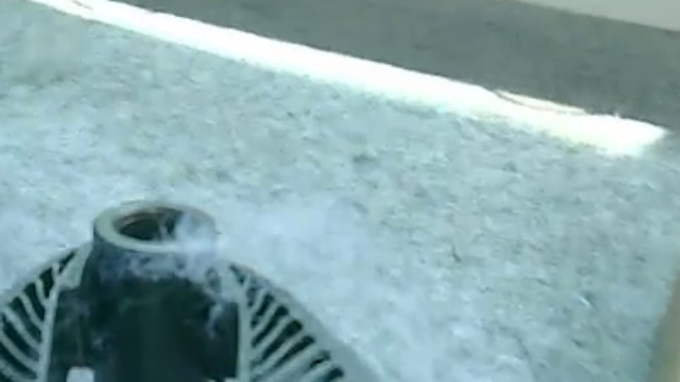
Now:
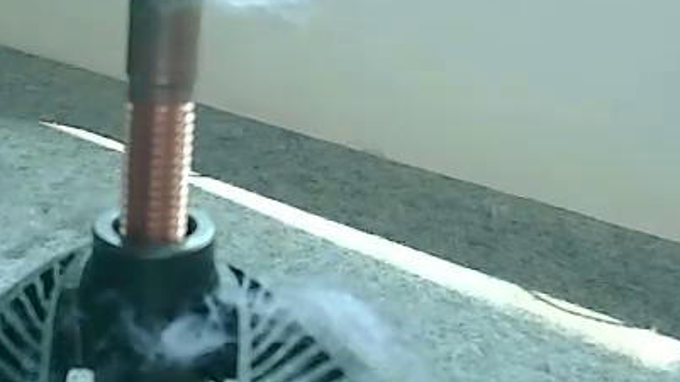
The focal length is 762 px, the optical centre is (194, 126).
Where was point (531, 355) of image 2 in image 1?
[497, 156]
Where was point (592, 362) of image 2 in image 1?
[557, 155]
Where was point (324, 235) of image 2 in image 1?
[286, 60]
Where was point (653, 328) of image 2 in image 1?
[617, 113]
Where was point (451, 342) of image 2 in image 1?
[417, 152]
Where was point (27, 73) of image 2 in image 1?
out of view
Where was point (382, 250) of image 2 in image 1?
[345, 68]
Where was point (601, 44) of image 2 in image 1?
out of view
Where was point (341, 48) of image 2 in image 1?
out of view
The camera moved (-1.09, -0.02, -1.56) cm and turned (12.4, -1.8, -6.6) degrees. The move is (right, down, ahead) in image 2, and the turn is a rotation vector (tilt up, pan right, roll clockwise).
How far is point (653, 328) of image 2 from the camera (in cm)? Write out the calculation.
In image 1: (617, 113)
Lens distortion: small
Corrected for the turn = (617, 113) rotated by (-12.4, 1.8, 6.6) degrees = (650, 334)
Parallax in y = 334 - 328 = 6 px, too small to triangulate
Depth by eye: about 35.8 cm
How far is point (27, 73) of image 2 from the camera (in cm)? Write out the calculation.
In image 1: out of view, so can't triangulate
Depth by eye: about 62.3 cm
